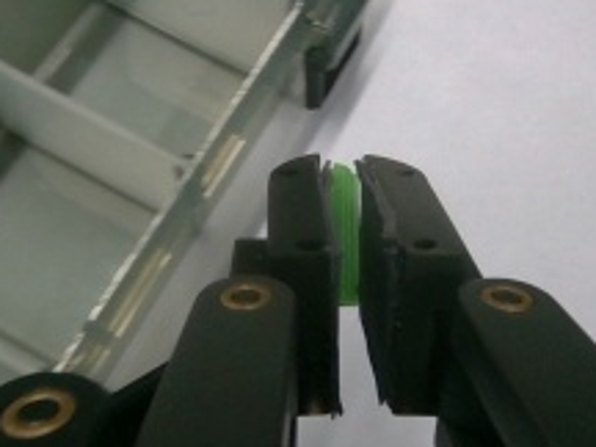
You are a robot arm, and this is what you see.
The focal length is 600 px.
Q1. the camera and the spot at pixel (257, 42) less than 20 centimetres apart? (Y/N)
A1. Y

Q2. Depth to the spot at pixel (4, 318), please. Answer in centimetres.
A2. Close to 14.7 centimetres.

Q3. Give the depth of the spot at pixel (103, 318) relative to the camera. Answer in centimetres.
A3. Around 11.1 centimetres.

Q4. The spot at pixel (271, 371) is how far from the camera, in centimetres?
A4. It's 6.4 centimetres away.

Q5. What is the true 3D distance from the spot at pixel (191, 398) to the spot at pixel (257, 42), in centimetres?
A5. Looks like 12.0 centimetres.

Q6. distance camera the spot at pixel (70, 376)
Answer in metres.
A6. 0.067 metres or so.

